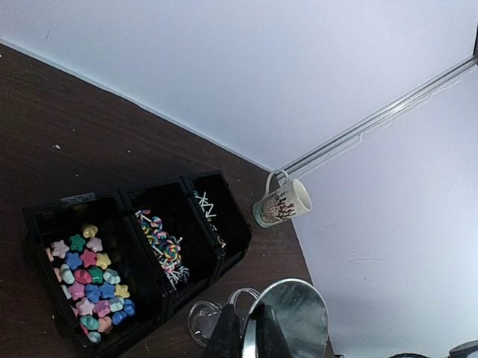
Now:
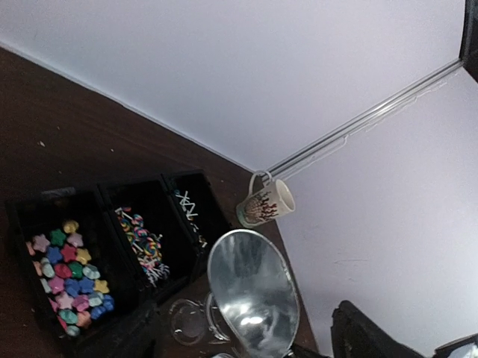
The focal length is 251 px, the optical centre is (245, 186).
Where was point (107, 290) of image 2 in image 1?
[127, 294]
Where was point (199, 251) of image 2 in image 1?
[219, 254]
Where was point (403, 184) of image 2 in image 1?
[418, 183]
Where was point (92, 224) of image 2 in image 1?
[112, 229]
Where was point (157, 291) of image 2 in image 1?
[178, 294]
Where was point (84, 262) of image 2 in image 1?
[104, 267]
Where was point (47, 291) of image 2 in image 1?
[68, 297]
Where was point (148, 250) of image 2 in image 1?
[168, 253]
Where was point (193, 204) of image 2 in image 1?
[211, 205]
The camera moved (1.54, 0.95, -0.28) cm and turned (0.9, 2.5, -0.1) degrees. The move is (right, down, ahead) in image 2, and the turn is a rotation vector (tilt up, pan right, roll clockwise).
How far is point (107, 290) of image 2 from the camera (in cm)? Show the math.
Same point in image 1: (127, 294)
Lens distortion: too large to triangulate
Depth by eye ≈ 27.3 cm
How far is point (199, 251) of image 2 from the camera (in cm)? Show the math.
Same point in image 1: (219, 254)
Lens distortion: small
Without the rotation = (219, 254) rotated by (-0.9, -2.5, 0.1) degrees = (208, 259)
Parallax in x = 208 - 199 = 9 px, too small to triangulate
Depth by eye ≈ 37.1 cm
